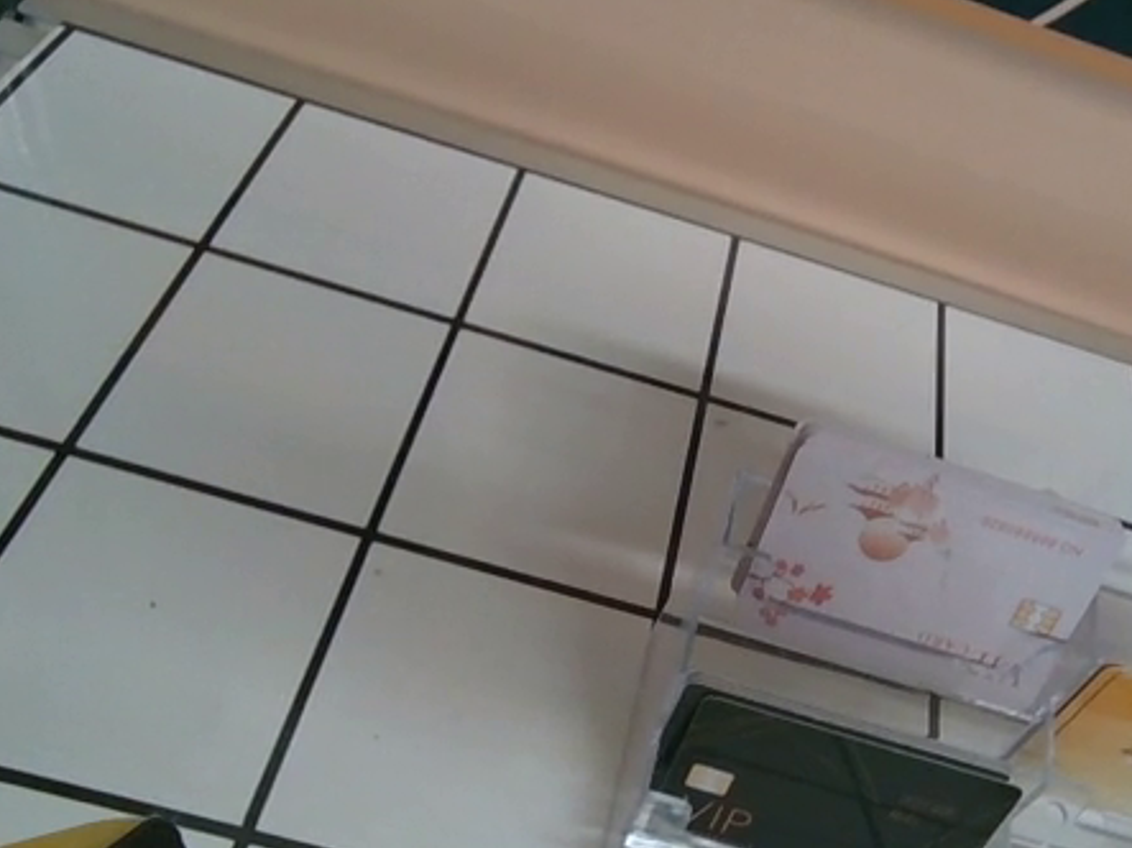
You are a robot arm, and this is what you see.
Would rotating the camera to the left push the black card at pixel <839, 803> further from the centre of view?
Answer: yes
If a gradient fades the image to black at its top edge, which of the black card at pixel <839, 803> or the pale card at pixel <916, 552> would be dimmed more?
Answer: the pale card
